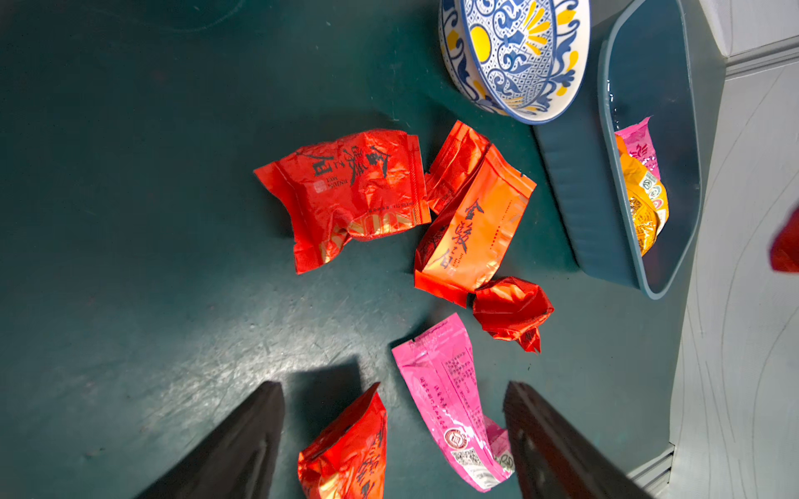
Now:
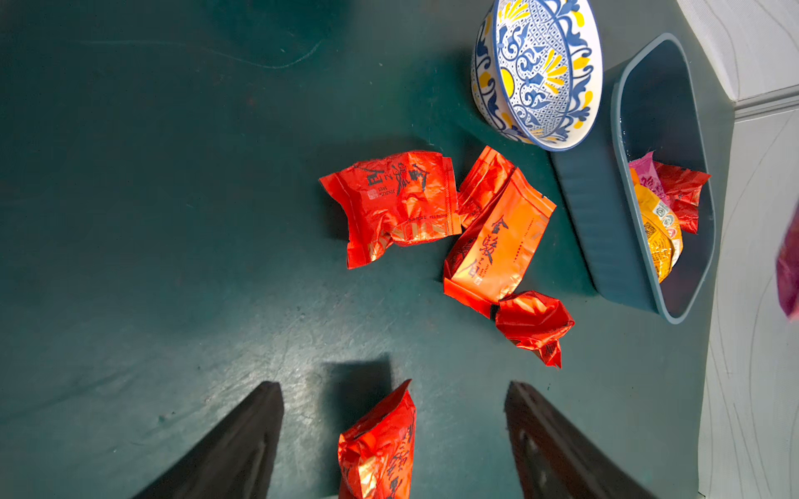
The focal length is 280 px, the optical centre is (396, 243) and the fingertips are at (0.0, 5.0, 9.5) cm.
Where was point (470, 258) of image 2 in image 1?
[442, 248]
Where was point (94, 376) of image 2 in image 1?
out of view
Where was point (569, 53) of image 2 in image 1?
[552, 6]
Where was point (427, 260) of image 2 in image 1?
[395, 251]
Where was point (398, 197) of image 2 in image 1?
[353, 187]
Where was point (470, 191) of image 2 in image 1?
[441, 172]
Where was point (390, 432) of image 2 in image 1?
[356, 442]
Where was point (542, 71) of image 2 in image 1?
[523, 28]
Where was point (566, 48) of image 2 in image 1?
[549, 0]
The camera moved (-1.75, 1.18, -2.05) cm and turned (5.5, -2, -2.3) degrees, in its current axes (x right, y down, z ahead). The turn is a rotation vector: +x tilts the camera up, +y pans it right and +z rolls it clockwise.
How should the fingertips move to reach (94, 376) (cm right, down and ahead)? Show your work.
Match in image 1: out of view, so can't triangulate
Depth ≈ 12.5 cm
Right of the camera ≈ -13.6 cm
Down from the camera ≈ 5.6 cm
From the fingertips = (right, down, depth) − fingertips = (-13.6, 5.6, 12.5) − (0.0, 5.0, 9.5) = (-13.6, 0.6, 3.0) cm
Between the fingers? no
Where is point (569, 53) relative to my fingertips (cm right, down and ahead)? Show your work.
Match in image 1: (552, 6)
Lens distortion: small
With the camera's turn undone = (552, 6) rotated by (-5.5, 2, 2.3) degrees = (562, 51)
Parallax in x = 562 − 569 = -7 px, too small to triangulate
Depth ≈ 22.1 cm
Right of the camera ≈ 13.6 cm
Down from the camera ≈ -14.1 cm
From the fingertips = (right, down, depth) − fingertips = (13.6, -14.1, 22.1) − (0.0, 5.0, 9.5) = (13.6, -19.1, 12.6) cm
Between the fingers? no
